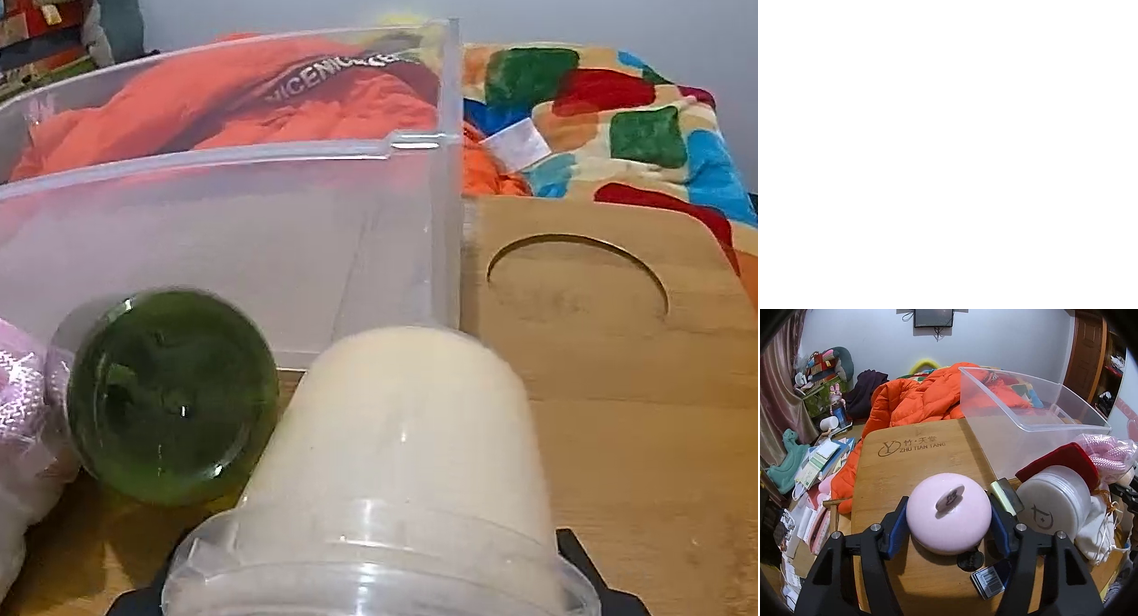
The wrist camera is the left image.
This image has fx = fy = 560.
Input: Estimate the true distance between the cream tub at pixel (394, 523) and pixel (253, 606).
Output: Approximately 0.022 m
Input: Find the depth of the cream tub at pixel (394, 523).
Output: Approximately 0.071 m
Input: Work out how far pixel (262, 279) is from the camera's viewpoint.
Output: Approximately 0.183 m
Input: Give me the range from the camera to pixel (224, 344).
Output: Approximately 0.121 m
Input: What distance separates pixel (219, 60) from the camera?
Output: Approximately 0.279 m
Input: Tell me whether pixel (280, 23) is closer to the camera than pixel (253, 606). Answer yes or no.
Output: No
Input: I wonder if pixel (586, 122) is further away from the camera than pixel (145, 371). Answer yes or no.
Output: Yes
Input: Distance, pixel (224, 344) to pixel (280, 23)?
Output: Approximately 1.838 m
